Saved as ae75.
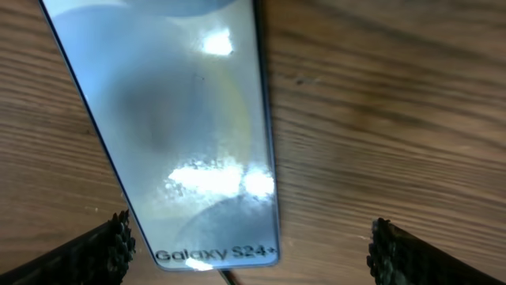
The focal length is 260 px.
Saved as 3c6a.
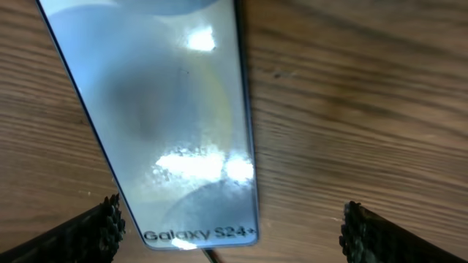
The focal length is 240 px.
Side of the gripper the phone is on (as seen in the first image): left
